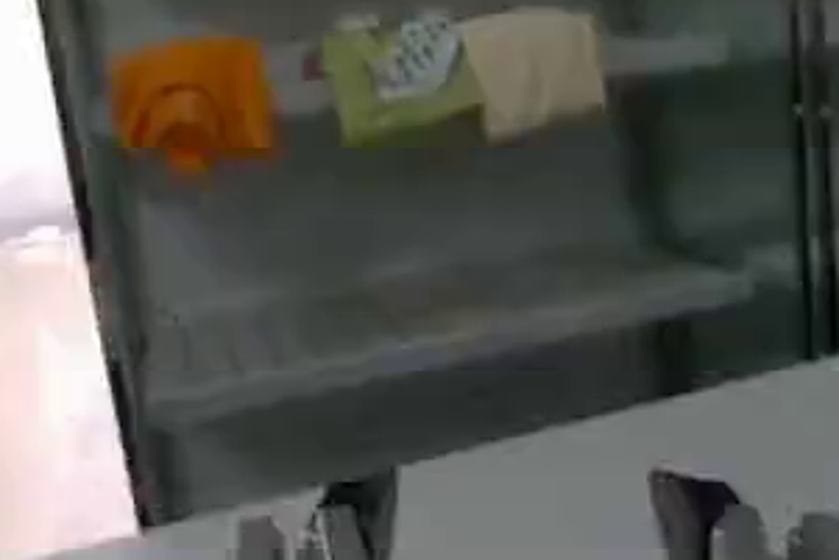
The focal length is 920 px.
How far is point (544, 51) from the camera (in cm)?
126.3
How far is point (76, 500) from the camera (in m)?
1.706
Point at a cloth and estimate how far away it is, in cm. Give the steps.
Position in the image: (193, 110)
Edges: (116, 123), (269, 90)
Span in pixels = √((269 - 116)² + (123 - 90)²) = 157 px
Physical span ≈ 18.6 cm
Distance from the camera = focal length · physical span / span in pixels = 920 · 18.6 / 157 = 109.0 cm
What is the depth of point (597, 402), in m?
1.731
